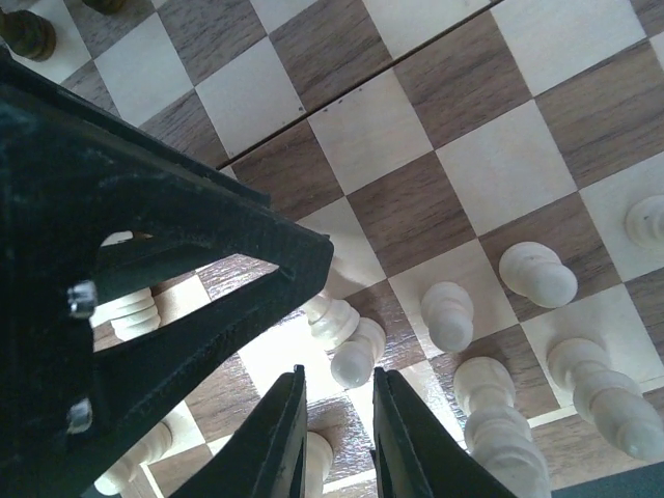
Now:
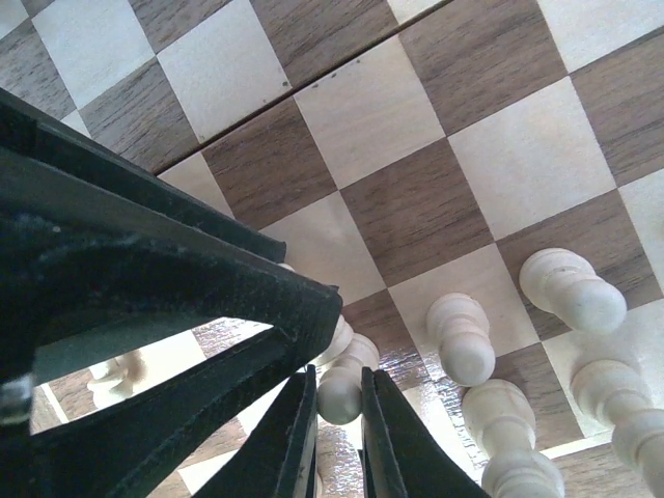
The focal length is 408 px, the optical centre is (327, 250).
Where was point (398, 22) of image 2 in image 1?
[393, 58]
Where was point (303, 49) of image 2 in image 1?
[315, 80]
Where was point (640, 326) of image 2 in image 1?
[604, 308]
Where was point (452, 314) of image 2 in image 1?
[441, 298]
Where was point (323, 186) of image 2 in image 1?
[332, 192]
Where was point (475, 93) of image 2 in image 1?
[457, 114]
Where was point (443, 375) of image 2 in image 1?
[436, 353]
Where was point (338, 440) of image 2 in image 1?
[347, 414]
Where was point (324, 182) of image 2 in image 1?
[333, 189]
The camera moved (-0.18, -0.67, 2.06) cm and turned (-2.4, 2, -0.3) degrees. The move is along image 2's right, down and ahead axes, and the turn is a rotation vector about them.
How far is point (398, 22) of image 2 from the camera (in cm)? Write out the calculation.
In image 1: (393, 58)
Lens distortion: small
Without the rotation = (393, 58) rotated by (2.4, -2, 0.3) degrees = (381, 38)
Disparity in x = 381 − 398 = -17 px
Pixels from centre = 381 − 327 = 54 px
Depth = (focal length × move right − pixels from centre × move ahead) / disparity = (408 × (-0.18) − 54 × 2.06) / (-17) = (-73.44 − 111.24) / (-17) = -184.68 / (-17) = 10.9 cm
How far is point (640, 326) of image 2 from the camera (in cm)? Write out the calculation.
In image 1: (604, 308)
Lens distortion: small
Without the rotation = (604, 308) rotated by (2.4, -2, 0.3) degrees = (582, 291)
Disparity in x = 582 − 640 = -58 px
Pixels from centre = 582 − 327 = 255 px
Depth = (focal length × move right − pixels from centre × move ahead) / disparity = (408 × (-0.18) − 255 × 2.06) / (-58) = (-73.44 − 525.3) / (-58) = -598.74 / (-58) = 10.3 cm
